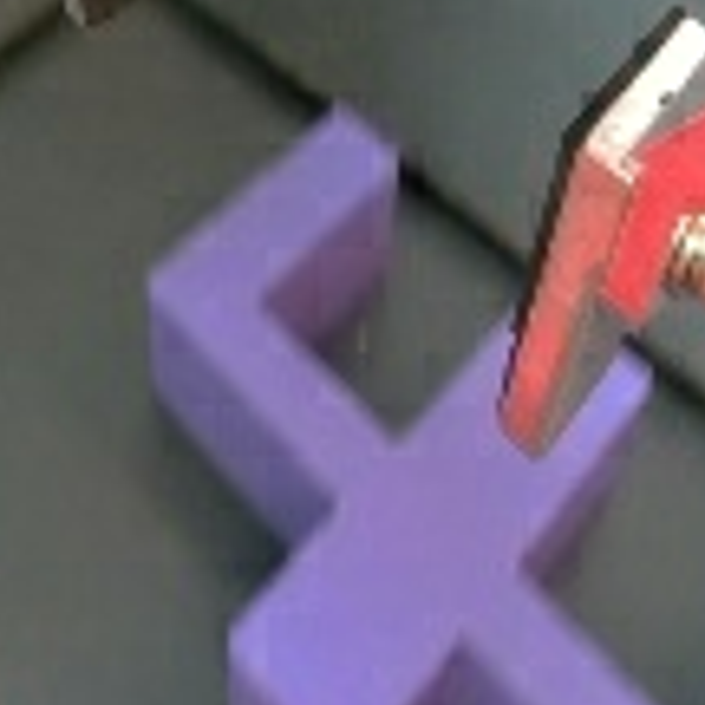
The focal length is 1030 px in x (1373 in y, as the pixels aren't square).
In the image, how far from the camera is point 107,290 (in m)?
0.269

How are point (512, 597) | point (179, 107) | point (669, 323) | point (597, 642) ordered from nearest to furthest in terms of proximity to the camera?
point (512, 597) → point (597, 642) → point (669, 323) → point (179, 107)

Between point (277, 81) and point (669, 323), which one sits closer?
point (669, 323)

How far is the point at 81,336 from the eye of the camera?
10.24 inches

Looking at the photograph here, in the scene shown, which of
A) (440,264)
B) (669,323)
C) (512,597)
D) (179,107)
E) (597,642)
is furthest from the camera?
(179,107)

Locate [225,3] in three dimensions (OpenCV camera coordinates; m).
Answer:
(-0.040, -0.082, 0.317)

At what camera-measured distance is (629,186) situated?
11.5cm

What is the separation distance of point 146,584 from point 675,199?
0.149m

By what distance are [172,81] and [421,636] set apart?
6.66 inches

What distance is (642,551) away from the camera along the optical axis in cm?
24.6

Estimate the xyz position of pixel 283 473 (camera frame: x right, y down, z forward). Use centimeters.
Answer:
(-1.5, 2.0, 22.1)

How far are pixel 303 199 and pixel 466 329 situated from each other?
0.054 m

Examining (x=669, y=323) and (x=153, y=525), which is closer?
(x=153, y=525)

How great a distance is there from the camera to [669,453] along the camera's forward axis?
261 mm

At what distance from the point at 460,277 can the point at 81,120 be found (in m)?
0.117

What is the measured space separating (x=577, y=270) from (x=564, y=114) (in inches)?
6.24

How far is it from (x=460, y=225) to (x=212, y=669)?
123 millimetres

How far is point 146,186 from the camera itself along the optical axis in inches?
11.38

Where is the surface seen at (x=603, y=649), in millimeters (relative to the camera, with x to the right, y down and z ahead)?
(55, 49, 233)

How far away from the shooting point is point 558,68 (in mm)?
277

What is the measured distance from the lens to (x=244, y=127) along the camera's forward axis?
0.305 metres

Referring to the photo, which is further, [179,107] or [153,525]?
[179,107]

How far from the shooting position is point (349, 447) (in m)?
0.215
